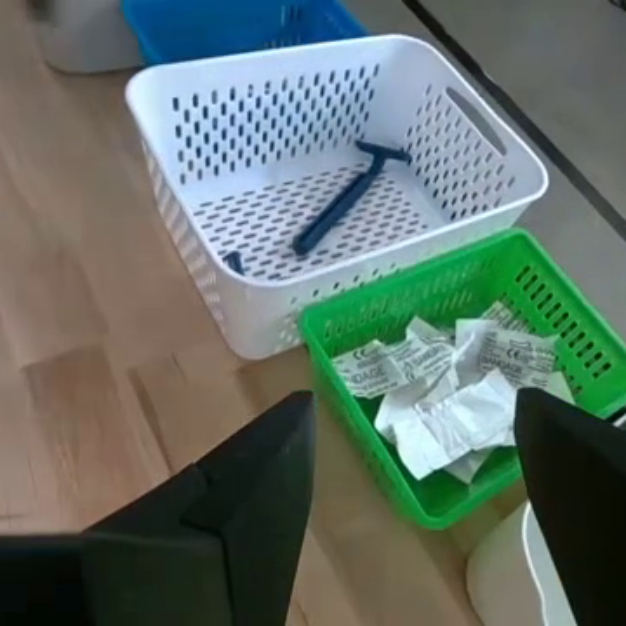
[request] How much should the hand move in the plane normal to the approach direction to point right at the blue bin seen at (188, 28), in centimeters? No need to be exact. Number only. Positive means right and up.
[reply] [-14, 10]
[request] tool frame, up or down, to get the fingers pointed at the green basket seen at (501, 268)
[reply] down
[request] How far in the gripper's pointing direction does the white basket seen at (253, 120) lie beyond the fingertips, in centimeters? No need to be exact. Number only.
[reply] 27
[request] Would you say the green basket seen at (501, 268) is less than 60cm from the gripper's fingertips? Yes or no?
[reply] Yes.
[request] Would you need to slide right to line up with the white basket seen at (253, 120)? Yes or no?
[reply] No.
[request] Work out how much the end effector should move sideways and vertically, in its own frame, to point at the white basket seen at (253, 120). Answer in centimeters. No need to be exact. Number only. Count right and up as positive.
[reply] [-8, 4]
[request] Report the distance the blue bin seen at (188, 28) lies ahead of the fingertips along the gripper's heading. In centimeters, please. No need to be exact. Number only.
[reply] 34
